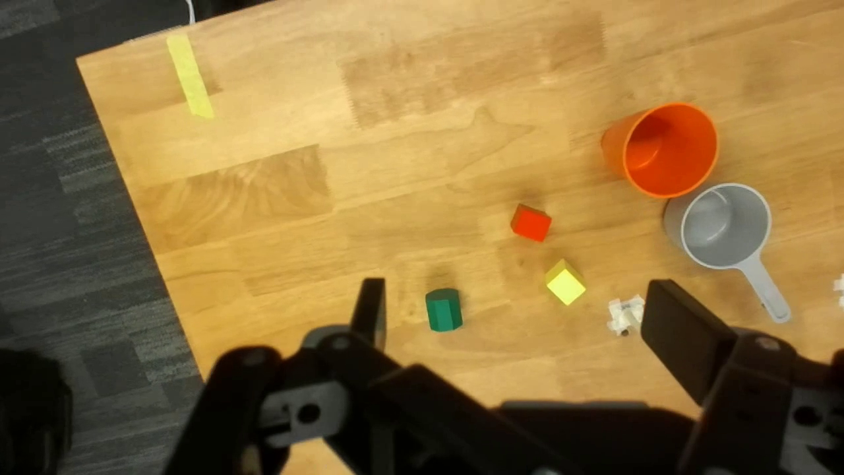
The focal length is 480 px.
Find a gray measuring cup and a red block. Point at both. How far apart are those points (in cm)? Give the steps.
Gray measuring cup: pixel (716, 220), depth: about 52.8 cm
Red block: pixel (531, 221), depth: about 50.5 cm
Difference in the image plane: about 20.7 cm
Depth difference = 52.8 - 50.5 = 2.3 cm
Straight-line distance = sqrt(difference in the image plane^2 + depth difference^2) = sqrt(20.7^2 + 2.3^2) = 20.8 cm
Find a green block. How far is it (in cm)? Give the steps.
Pixel: (440, 299)
Edge pixels: (440, 289), (447, 330)
Apparent size = sqrt((447 - 440)^2 + (330 - 289)^2) = 42 px
Real size: about 4.6 cm
Depth = focal length * real size / apparent size = 480 * 4.6 / 42 = 52.6 cm
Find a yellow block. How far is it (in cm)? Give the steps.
Pixel: (564, 281)
Edge pixels: (551, 269), (578, 296)
Apparent size = sqrt((578 - 551)^2 + (296 - 269)^2) = 38 px
Real size: about 4.1 cm
Depth = focal length * real size / apparent size = 480 * 4.1 / 38 = 51.8 cm
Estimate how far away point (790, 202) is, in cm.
52.2
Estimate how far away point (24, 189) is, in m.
1.306
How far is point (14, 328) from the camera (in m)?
1.412
